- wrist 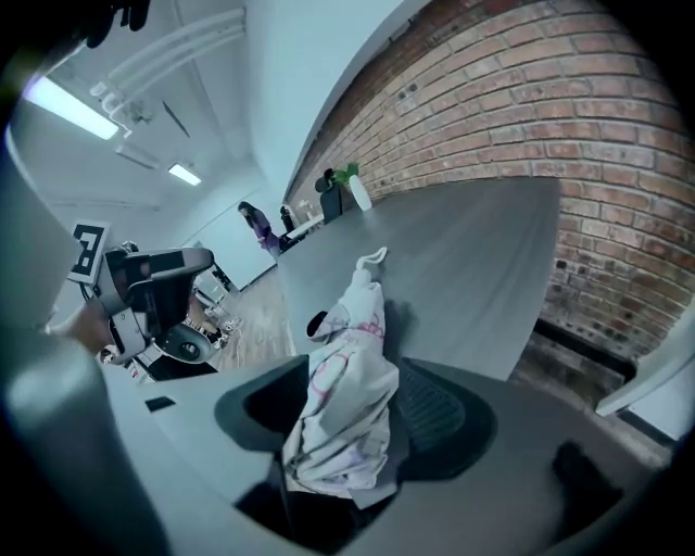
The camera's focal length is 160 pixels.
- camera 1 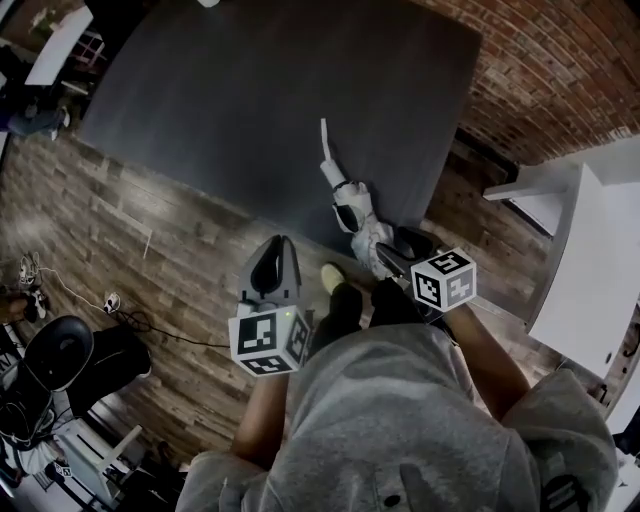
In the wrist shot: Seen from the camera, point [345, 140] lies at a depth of 37 in.
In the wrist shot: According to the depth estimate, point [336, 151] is 43 in from the camera.
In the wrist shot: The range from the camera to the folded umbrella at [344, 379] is 4 in.
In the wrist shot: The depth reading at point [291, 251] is 39 in.
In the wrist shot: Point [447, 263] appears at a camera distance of 10 in.
